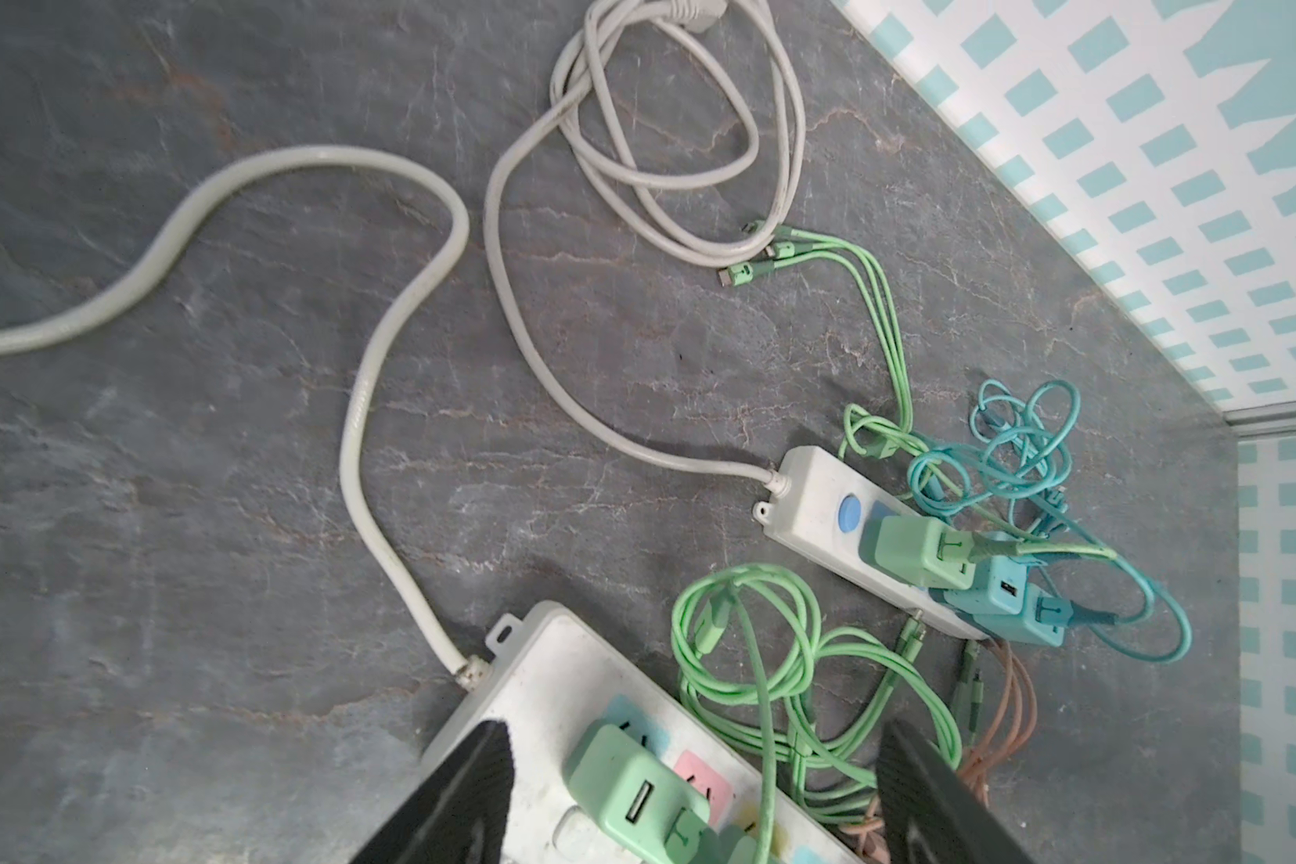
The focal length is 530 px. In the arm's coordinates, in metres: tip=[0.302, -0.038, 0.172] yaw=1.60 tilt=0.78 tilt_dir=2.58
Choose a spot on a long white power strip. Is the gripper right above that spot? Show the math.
Long white power strip: at (536, 699)
Going straight down, the gripper lands at: (521, 640)
Error right in the picture: about 0.006 m
Error up in the picture: about -0.021 m
Picture right, in the arm's axes = (cos(yaw), sin(yaw)) = (cos(1.60), sin(1.60)) = (-0.029, 1.000)
Picture up, in the arm's axes = (-sin(yaw), cos(yaw)) = (-1.000, -0.029)
Move = error right * picture right + error up * picture up = 0.006 * (-0.029, 1.000) + (-0.021) * (-1.000, -0.029) = (0.021, 0.007) m
Goal = tip + move = (0.302, -0.038) + (0.021, 0.007) = (0.323, -0.031) m
Distance to move = sqrt(0.021^2 + 0.007^2) = 0.022 m
Lined up (within 0.02 m)? 0.022 >= 0.02, so no
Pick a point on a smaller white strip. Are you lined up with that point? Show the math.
Smaller white strip: at (818, 503)
Going straight down, the gripper lands at: (521, 640)
Error right in the picture: about 0.157 m
Error up in the picture: about 0.056 m
Picture right, in the arm's axes = (cos(yaw), sin(yaw)) = (cos(1.60), sin(1.60)) = (-0.029, 1.000)
Picture up, in the arm's axes = (-sin(yaw), cos(yaw)) = (-1.000, -0.029)
Move = error right * picture right + error up * picture up = 0.157 * (-0.029, 1.000) + 0.056 * (-1.000, -0.029) = (-0.061, 0.155) m
Goal = tip + move = (0.302, -0.038) + (-0.061, 0.155) = (0.241, 0.117) m
Distance to move = sqrt((-0.061)^2 + 0.155^2) = 0.167 m
Lined up (within 0.02 m)? 0.167 >= 0.02, so no
